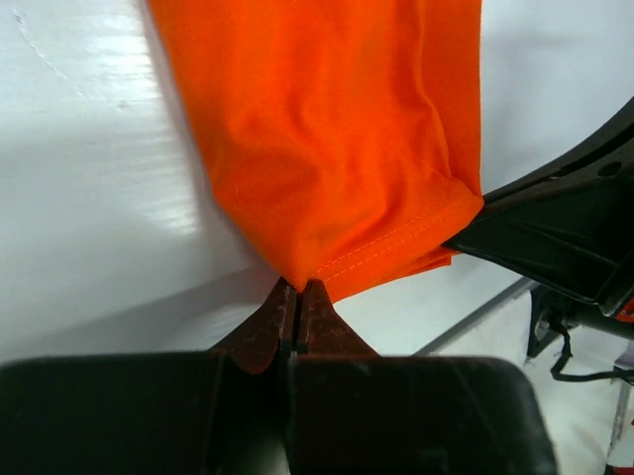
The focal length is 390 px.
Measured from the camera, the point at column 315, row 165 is 6 inches away.
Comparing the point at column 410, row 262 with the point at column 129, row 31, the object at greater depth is the point at column 410, row 262.
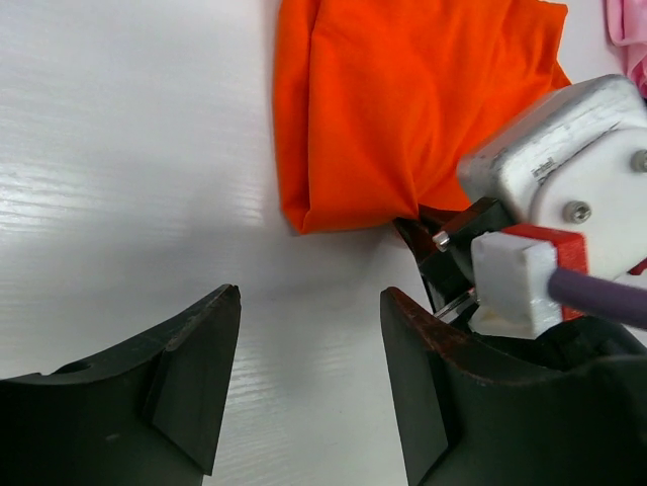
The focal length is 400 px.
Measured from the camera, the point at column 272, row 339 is 9 inches away.
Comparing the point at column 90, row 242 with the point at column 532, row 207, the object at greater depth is the point at column 90, row 242.
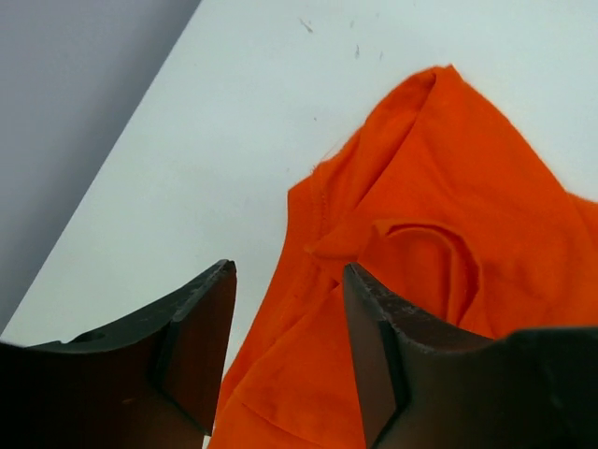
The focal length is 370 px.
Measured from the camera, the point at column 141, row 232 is 13 inches away.
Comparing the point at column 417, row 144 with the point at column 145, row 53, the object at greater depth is the point at column 145, row 53.
